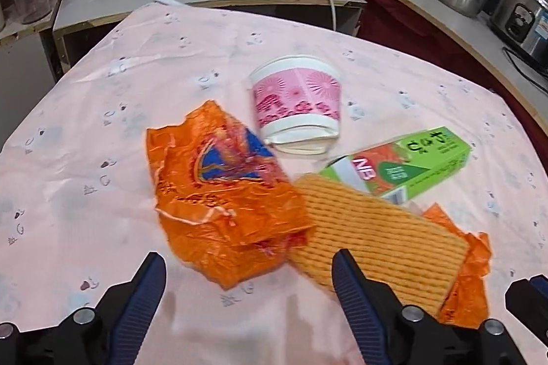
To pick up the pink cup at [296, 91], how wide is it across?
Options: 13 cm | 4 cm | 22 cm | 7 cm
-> 7 cm
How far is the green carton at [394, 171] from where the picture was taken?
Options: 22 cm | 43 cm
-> 22 cm
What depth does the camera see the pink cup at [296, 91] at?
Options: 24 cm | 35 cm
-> 24 cm
